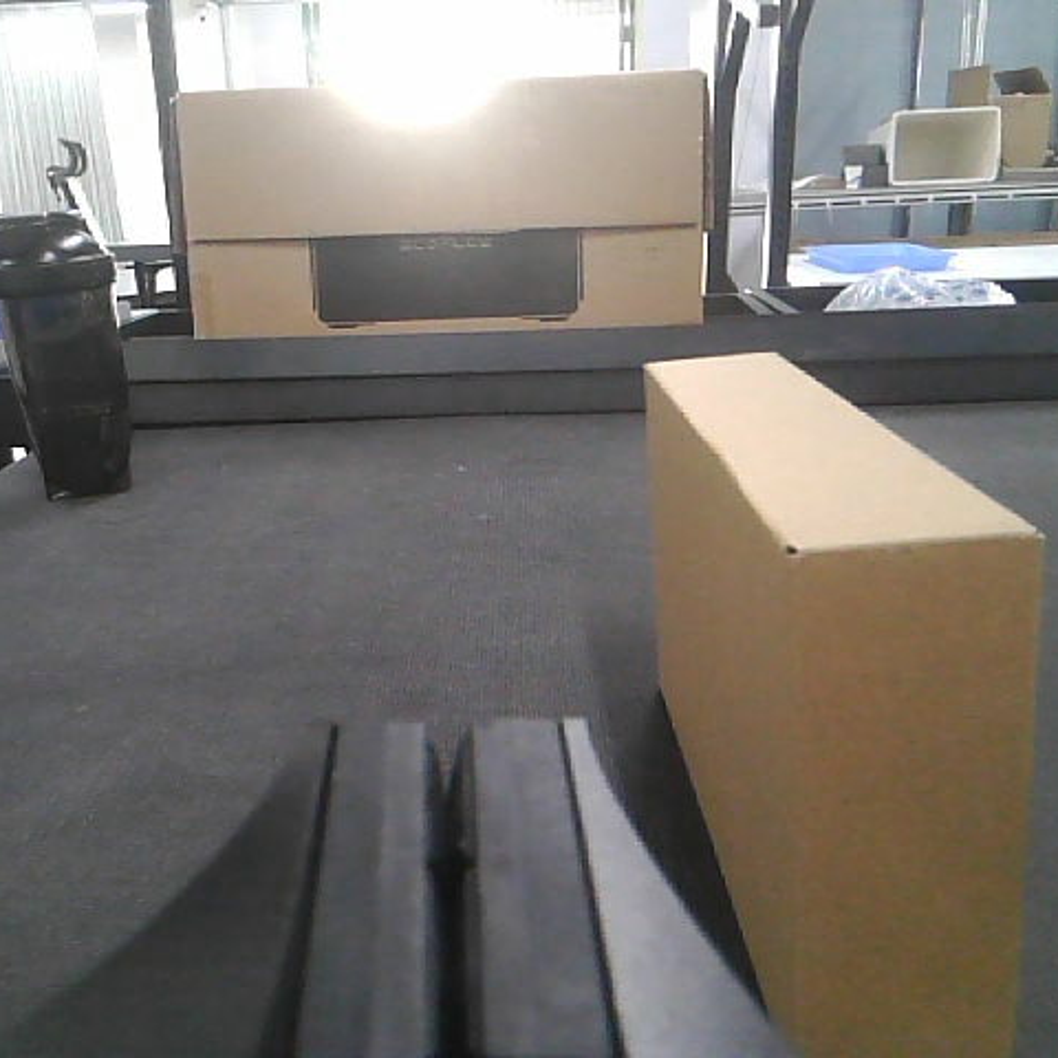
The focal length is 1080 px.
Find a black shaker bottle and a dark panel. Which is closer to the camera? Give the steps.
Black shaker bottle: at (60, 351), depth ≈ 76.4 cm
Dark panel: at (448, 278), depth ≈ 98.0 cm
Comparison: 76.4 < 98.0
Closer: black shaker bottle
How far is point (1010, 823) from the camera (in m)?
0.248
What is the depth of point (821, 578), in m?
0.234
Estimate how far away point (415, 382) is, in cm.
98.4
